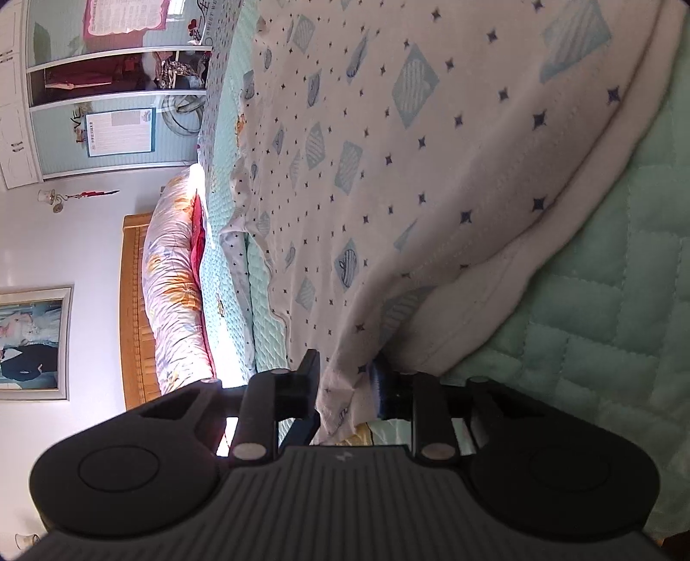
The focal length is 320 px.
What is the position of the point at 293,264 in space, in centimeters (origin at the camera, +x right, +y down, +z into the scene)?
(-4.5, -1.4, 27.1)

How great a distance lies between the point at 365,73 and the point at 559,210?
0.409 ft

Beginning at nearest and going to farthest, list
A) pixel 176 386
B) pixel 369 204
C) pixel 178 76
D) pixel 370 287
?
1. pixel 370 287
2. pixel 369 204
3. pixel 176 386
4. pixel 178 76

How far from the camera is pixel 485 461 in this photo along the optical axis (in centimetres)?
5.0

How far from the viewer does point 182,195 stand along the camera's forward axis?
1.499 m

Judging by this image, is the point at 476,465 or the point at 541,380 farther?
the point at 541,380

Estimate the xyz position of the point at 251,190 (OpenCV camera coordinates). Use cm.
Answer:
(-12.4, -11.9, 39.5)

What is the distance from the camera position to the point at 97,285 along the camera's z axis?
1.605 m

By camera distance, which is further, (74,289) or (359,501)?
(74,289)

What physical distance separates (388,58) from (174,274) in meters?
1.354

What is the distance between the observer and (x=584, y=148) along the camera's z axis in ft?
0.194

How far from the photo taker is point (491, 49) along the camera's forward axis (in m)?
0.077

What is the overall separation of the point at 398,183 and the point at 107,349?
194.7 centimetres

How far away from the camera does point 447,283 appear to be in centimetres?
10.6

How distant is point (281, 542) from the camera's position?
0.115 ft

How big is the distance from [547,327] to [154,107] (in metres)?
2.756

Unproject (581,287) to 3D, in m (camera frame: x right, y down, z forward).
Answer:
(0.064, 0.002, 0.071)

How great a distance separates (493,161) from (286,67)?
25.1 centimetres

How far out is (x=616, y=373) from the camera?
2.38 inches

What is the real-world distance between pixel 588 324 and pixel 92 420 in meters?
1.955

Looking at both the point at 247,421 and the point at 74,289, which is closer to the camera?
the point at 247,421

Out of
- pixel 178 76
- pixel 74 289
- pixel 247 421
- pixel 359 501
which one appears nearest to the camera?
pixel 359 501

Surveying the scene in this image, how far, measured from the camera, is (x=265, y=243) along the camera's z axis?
35.2 cm
